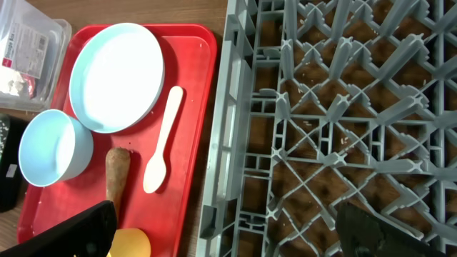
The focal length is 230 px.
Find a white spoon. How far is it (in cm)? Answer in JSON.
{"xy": [156, 168], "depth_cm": 33.1}
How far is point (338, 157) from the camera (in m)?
0.19
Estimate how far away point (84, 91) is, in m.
0.40
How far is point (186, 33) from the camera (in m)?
0.36
